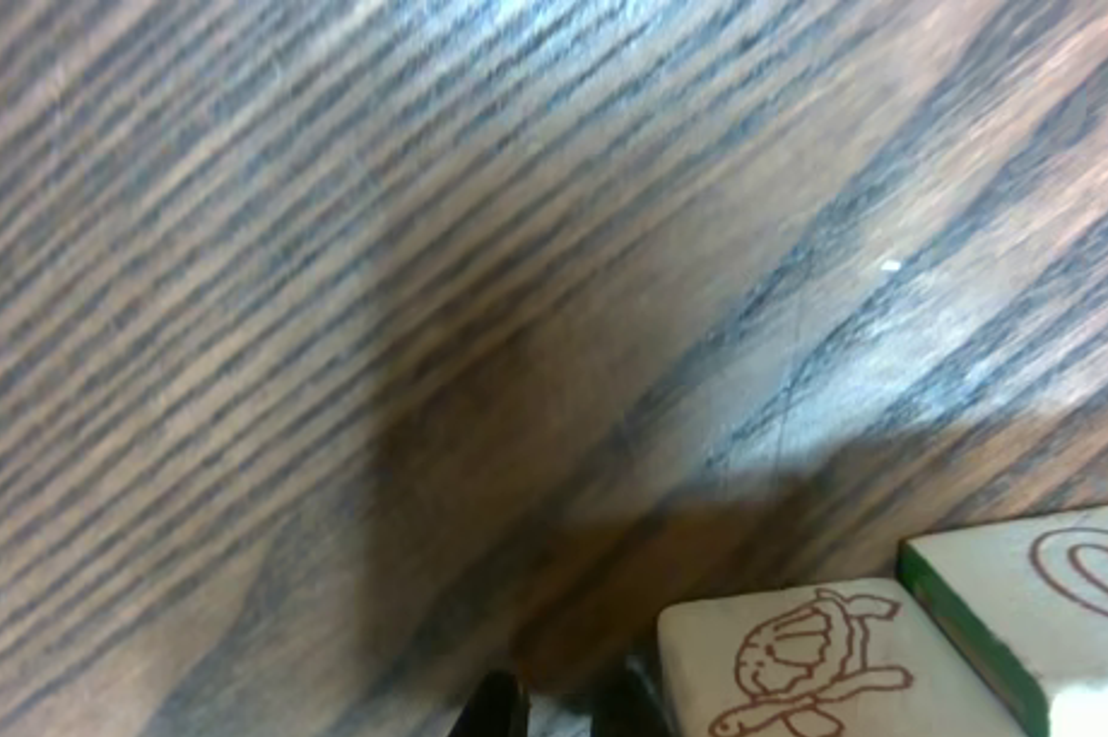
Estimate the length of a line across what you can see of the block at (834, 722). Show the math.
True size ≈ 3.1 cm
Opposite edges: (675, 722), (1015, 722)
Size in the image = 1015 - 675 = 340 px
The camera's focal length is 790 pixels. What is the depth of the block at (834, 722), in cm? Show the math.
Depth = focal length * true size / size in the image = 790 * 3.1 / 340 = 7.2 cm
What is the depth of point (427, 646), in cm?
9.8
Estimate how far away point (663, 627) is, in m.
0.093
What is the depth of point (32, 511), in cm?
9.3
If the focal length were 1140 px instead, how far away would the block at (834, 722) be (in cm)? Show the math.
Depth = focal length * true size / size in the image = 1140 * 3.1 / 340 = 10.4 cm
